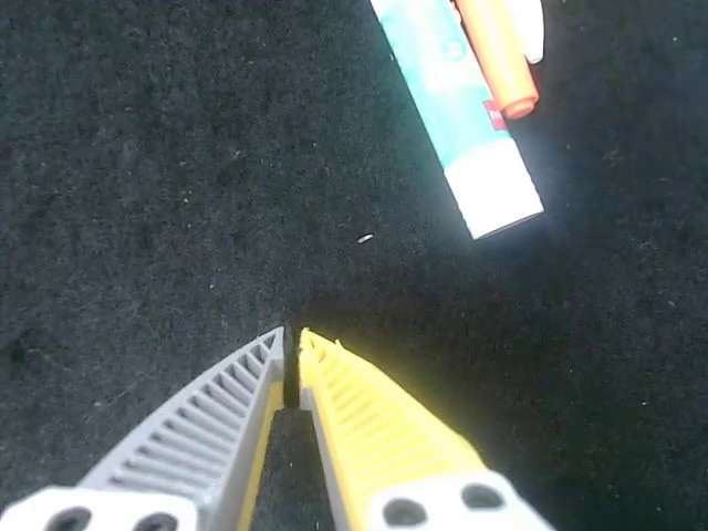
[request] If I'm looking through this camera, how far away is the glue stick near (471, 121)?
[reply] 13.2 cm
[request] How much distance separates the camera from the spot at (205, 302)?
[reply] 13.9 cm
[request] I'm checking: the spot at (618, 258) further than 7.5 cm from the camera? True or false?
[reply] true
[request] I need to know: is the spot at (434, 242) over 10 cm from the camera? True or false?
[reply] true
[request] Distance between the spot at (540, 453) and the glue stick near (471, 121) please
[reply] 9.0 cm
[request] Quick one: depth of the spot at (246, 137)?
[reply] 14.6 cm
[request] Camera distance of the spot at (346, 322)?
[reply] 13.9 cm
